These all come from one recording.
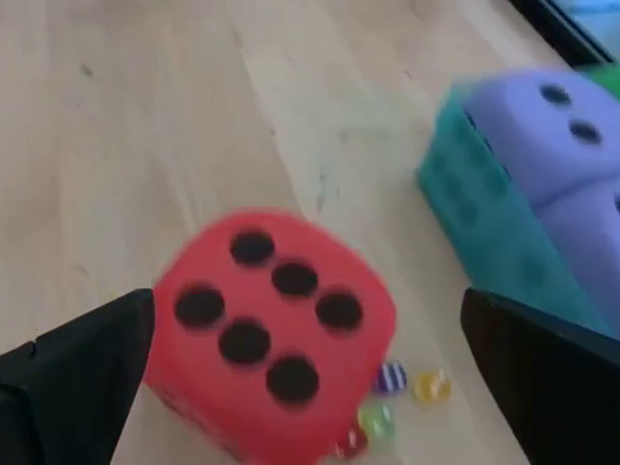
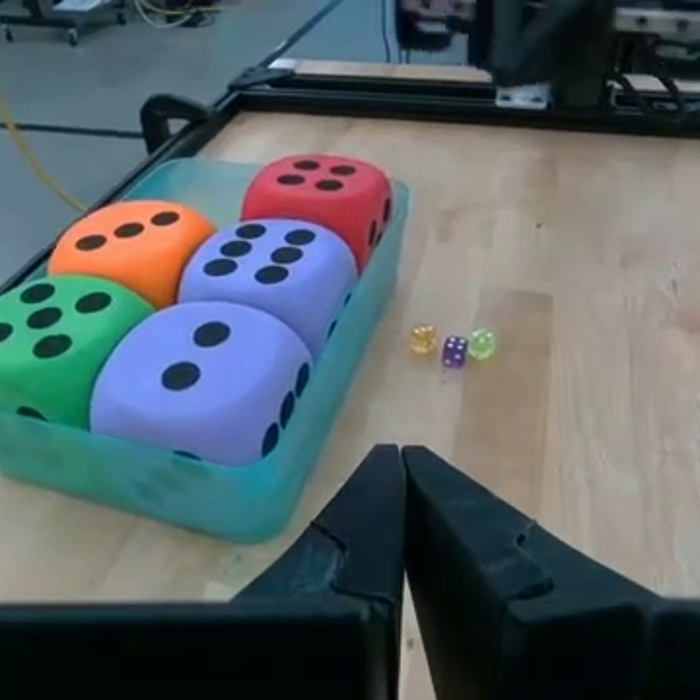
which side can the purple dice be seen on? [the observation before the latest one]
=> right
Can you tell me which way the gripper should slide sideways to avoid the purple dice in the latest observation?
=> right
